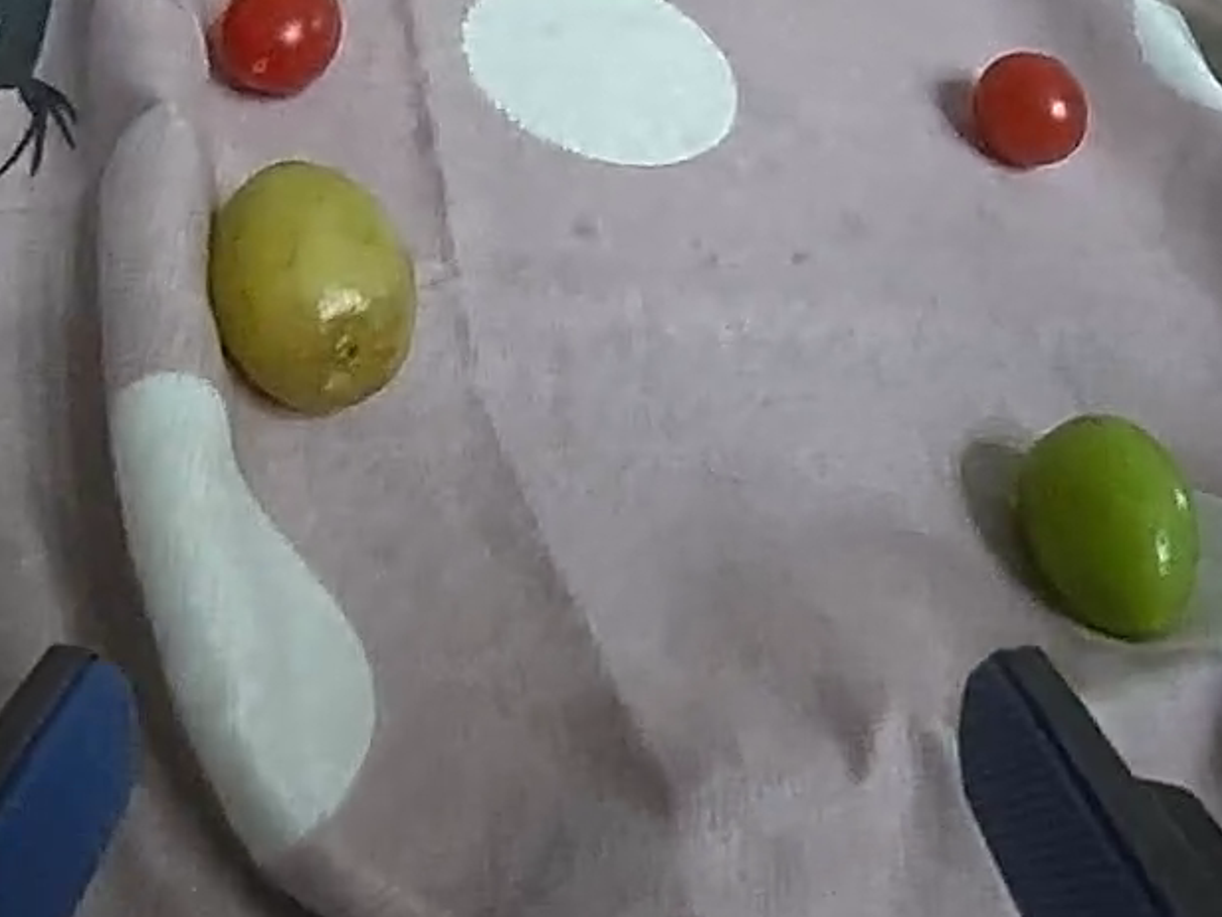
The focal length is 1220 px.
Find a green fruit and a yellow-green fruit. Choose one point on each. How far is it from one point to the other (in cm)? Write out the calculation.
Green fruit: at (1106, 508), depth ≈ 20.5 cm
Yellow-green fruit: at (313, 284), depth ≈ 18.8 cm
Offset across the image ≈ 14.4 cm
Depth offset = 20.5 - 18.8 = 1.7 cm
Distance = sqrt(offset across the image^2 + depth offset^2) = sqrt(14.4^2 + 1.7^2) = 14.5 cm
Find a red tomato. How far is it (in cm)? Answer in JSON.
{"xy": [280, 32], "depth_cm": 24.0}
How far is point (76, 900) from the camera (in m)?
0.093
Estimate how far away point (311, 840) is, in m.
0.131
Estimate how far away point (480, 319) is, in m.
0.227
